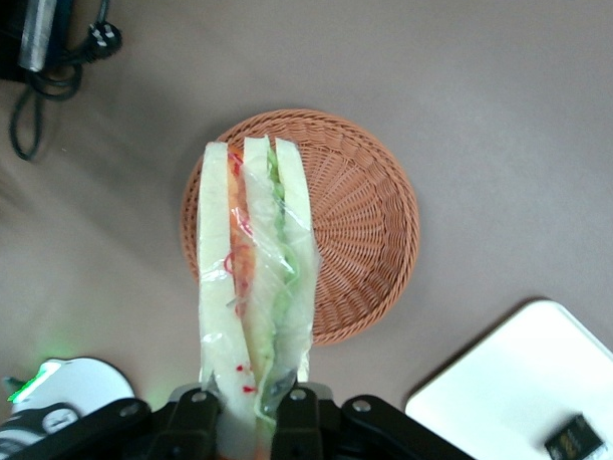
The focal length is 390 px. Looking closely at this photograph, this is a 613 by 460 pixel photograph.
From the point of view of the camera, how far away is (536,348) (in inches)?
20.55

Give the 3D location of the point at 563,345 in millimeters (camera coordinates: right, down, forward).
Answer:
(344, 154, 517)

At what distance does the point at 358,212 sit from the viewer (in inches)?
19.55

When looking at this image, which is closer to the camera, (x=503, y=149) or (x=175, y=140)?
(x=503, y=149)

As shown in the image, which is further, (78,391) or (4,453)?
(78,391)

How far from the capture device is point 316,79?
0.48m

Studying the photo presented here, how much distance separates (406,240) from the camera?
46.0cm

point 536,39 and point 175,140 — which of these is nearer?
point 536,39

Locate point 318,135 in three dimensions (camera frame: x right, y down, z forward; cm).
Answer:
(1.4, -11.2, 46.4)

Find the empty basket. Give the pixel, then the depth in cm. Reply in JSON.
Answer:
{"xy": [357, 230], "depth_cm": 50.3}

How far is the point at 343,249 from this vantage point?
20.07 inches

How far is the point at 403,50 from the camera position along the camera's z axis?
457 mm

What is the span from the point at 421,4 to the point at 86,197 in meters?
0.51

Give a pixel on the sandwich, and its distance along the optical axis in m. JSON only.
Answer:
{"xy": [254, 270], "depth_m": 0.123}

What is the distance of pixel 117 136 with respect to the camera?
52.8 cm

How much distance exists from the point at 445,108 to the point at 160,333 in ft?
1.69

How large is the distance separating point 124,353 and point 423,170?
528 millimetres

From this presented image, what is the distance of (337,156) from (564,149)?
10.55 inches

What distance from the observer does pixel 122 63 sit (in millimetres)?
503
